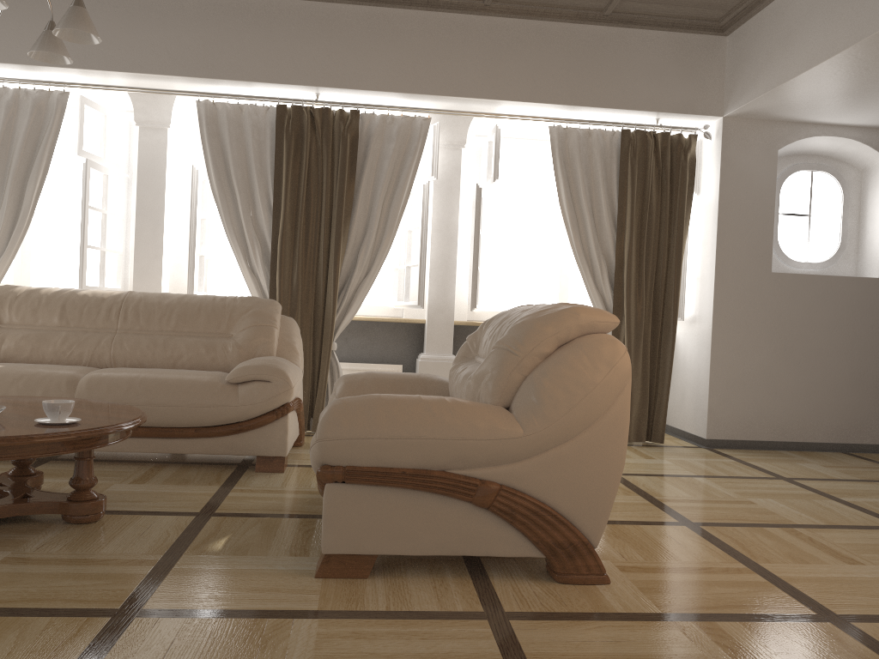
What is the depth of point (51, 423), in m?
2.69
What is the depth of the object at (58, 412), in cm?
268.9
